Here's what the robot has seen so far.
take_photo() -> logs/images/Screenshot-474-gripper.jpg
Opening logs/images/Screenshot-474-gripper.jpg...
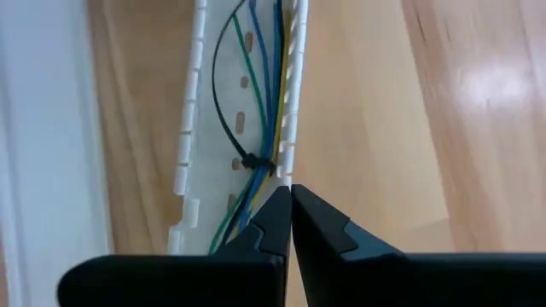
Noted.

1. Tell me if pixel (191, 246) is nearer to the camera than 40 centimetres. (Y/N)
Y.
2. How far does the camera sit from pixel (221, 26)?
Maybe 16.3 centimetres.
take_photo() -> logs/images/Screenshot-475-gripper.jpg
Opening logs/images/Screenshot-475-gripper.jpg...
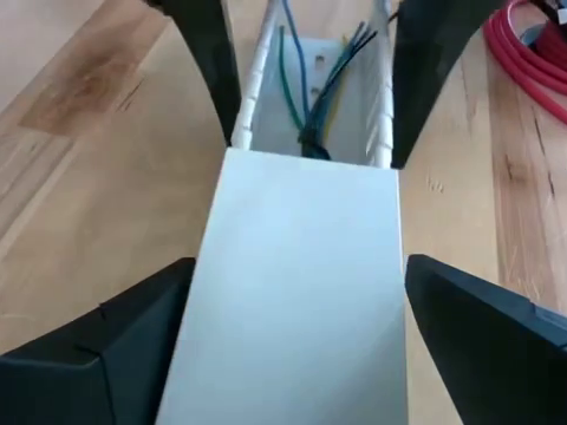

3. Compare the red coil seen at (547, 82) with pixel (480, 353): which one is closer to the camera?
Pixel (480, 353) is nearer.
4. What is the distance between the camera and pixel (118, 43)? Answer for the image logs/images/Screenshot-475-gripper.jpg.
20.5 centimetres.
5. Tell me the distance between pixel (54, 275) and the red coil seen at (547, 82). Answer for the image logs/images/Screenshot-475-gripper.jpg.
25.1 centimetres or so.
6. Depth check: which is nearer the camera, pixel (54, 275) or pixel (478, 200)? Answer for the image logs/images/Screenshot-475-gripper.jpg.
Pixel (54, 275) is nearer the lens.
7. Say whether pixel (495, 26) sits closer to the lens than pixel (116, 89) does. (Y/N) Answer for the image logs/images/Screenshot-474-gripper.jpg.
N.
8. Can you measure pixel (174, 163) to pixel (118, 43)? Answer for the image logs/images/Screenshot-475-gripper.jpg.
Roughly 8.9 centimetres.
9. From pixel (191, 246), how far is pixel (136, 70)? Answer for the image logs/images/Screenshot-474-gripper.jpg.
About 10.5 centimetres, straight-line.
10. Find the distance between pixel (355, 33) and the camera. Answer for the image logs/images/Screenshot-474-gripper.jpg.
About 17.6 centimetres from the camera.
